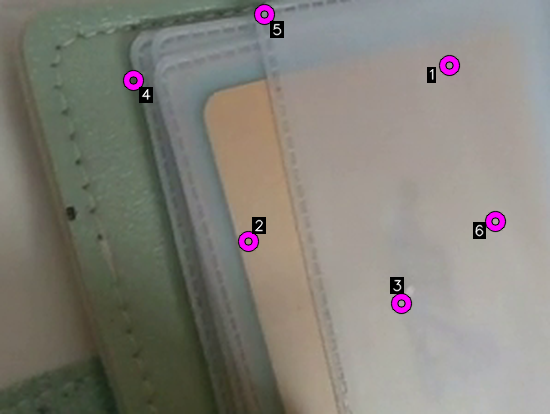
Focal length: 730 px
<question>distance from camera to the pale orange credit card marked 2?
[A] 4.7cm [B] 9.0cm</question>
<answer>[B] 9.0cm</answer>
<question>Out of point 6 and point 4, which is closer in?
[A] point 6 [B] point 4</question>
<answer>[B] point 4</answer>
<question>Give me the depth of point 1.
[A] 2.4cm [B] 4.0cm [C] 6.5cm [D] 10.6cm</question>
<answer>[D] 10.6cm</answer>
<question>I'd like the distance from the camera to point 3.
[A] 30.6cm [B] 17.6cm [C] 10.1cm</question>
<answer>[C] 10.1cm</answer>
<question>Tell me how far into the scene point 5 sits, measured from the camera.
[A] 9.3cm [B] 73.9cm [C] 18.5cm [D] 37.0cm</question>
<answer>[A] 9.3cm</answer>
